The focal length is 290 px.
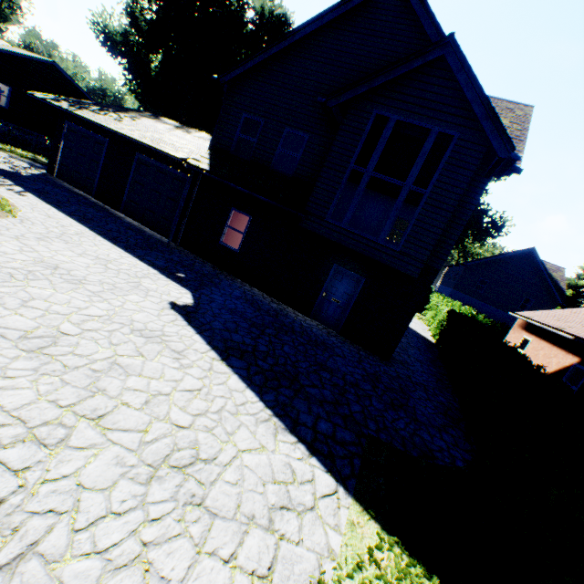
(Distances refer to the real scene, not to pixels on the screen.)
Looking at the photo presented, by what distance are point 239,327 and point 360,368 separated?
3.75 meters

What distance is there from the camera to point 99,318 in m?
5.44

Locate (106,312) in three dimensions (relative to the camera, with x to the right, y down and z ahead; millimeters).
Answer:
(-3624, 401, 5699)

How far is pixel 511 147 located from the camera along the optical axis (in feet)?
23.2

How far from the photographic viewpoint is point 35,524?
7.80 ft

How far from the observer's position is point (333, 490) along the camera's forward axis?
3967 mm

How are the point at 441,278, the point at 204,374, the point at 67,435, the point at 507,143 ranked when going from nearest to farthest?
1. the point at 67,435
2. the point at 204,374
3. the point at 507,143
4. the point at 441,278

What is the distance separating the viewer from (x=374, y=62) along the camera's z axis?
9.71 m

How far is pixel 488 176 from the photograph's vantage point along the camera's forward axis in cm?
861

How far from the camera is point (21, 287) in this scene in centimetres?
529

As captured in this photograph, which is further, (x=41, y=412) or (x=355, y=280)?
(x=355, y=280)

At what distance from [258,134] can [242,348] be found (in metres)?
8.76

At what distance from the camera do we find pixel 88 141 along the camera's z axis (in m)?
14.9

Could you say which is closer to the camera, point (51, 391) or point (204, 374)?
point (51, 391)

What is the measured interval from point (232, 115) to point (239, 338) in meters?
9.59

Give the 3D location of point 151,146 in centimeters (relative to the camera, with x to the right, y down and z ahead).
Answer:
(-569, -588, 1179)

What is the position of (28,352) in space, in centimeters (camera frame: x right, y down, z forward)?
(-359, 83, 399)

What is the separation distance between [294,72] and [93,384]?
11.9 metres

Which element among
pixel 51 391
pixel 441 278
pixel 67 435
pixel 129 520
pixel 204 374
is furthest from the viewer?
pixel 441 278

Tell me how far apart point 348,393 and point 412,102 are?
8212mm

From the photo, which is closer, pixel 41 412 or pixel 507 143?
pixel 41 412

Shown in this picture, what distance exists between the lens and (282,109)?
11.0 m

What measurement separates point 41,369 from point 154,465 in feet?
6.76
